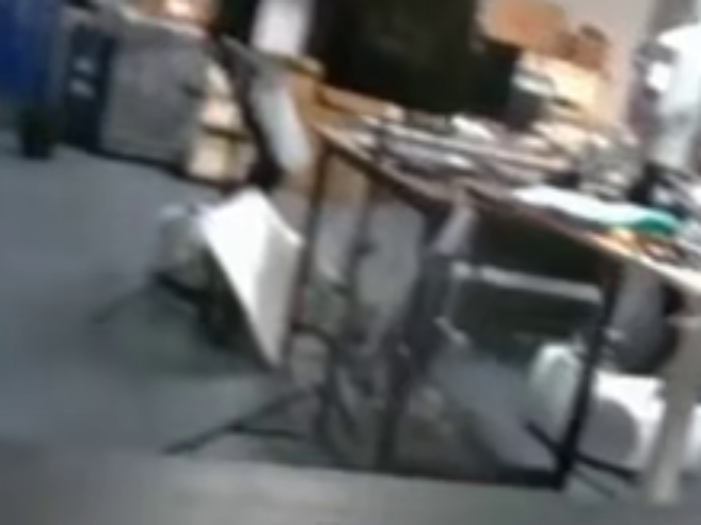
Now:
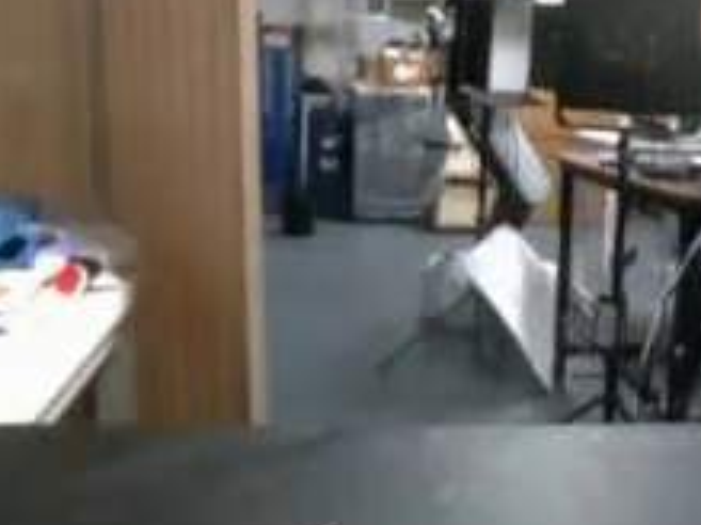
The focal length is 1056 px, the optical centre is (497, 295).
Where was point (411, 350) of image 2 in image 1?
[133, 304]
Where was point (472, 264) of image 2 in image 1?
[211, 225]
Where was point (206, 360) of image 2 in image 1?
out of view
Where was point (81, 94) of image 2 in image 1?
out of view
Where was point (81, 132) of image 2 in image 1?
out of view
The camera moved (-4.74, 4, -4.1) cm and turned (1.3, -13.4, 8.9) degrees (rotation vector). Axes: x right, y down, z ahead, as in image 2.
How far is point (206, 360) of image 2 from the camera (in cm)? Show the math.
Same point in image 1: out of view, so can't triangulate
Depth ≈ 114.0 cm
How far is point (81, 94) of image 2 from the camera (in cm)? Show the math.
Same point in image 1: out of view, so can't triangulate
Depth ≈ 137.9 cm
